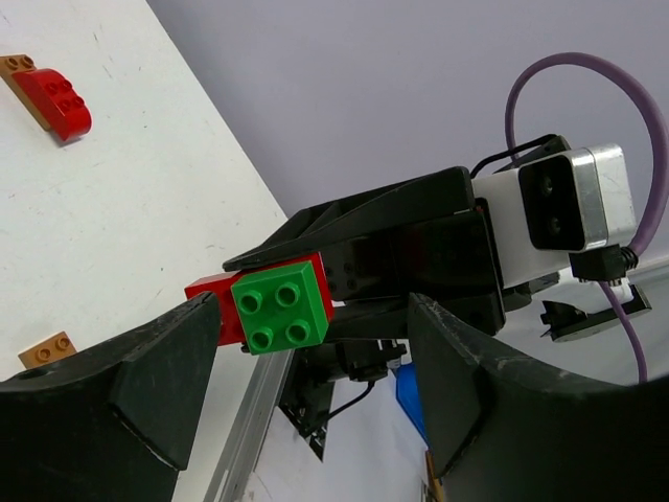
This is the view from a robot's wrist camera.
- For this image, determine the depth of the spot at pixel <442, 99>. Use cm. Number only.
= 66.4
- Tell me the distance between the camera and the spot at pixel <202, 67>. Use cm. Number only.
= 68.5
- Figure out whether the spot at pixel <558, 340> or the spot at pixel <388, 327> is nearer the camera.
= spot at pixel <388, 327>
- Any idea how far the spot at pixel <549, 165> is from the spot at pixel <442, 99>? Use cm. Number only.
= 53.9
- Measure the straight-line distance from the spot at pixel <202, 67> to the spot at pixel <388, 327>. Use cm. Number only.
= 64.3
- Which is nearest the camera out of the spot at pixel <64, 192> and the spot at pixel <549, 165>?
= spot at pixel <549, 165>
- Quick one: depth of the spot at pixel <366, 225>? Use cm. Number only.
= 19.9
